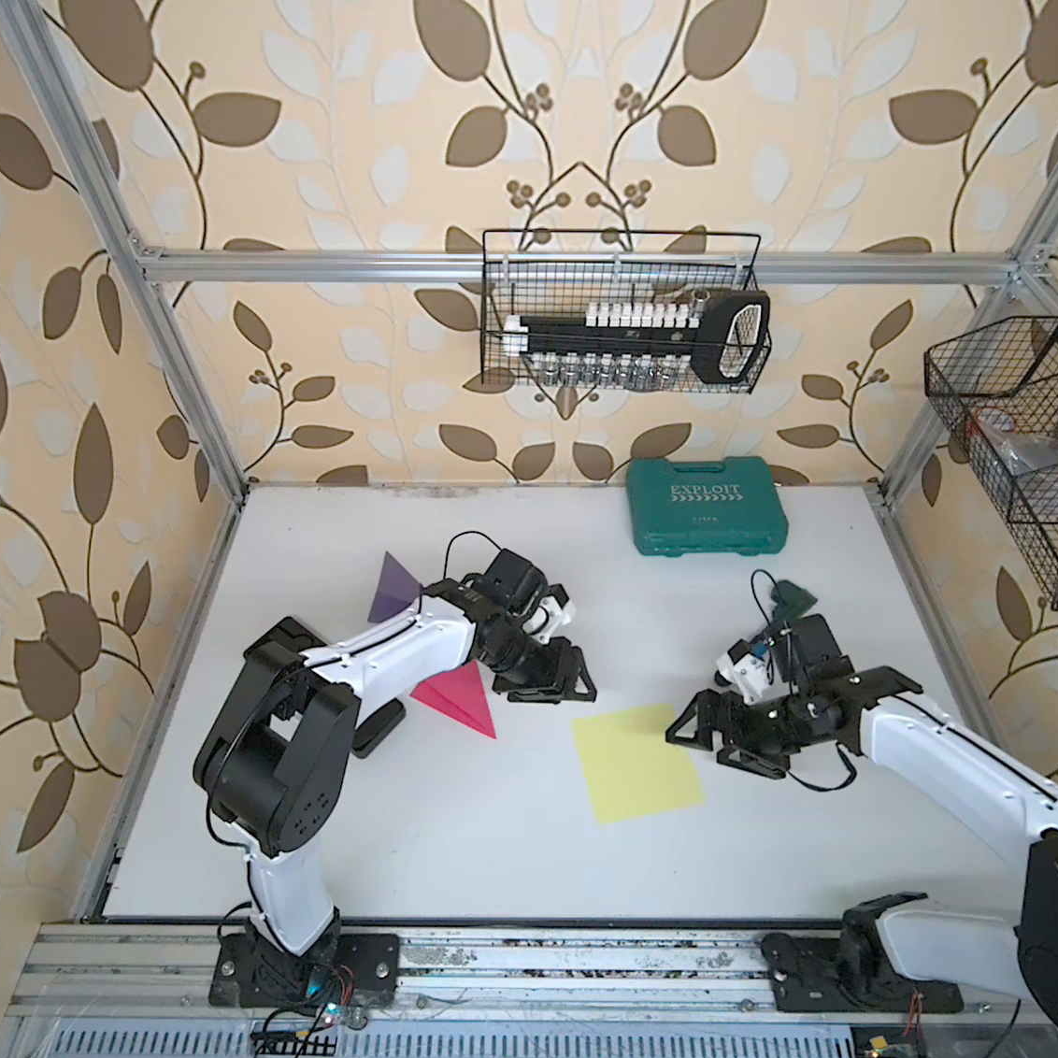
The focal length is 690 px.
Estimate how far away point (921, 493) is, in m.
1.195
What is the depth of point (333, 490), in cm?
123.2
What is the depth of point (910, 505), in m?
1.232
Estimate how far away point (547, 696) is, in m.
0.793
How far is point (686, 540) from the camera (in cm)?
109.6
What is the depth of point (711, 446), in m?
1.200
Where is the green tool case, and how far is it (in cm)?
(706, 504), 113.8 cm
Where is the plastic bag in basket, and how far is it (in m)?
(1050, 479), 0.711 m
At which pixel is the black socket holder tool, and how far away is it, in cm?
(715, 336), 85.5 cm
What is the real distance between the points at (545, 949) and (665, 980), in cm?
13.4
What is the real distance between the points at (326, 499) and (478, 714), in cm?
52.1
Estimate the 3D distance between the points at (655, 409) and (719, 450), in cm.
15.4
